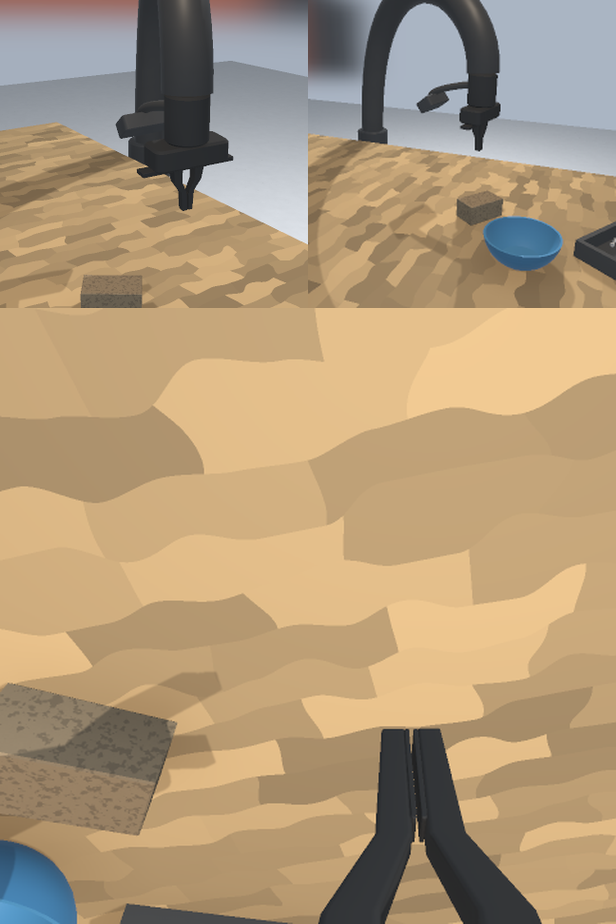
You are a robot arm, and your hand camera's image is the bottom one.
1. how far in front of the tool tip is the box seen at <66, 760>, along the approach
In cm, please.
3.6 cm.
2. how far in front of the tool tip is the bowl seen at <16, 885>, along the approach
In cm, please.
2.9 cm.
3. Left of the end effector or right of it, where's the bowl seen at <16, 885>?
Left.
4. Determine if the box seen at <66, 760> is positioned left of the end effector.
Yes.
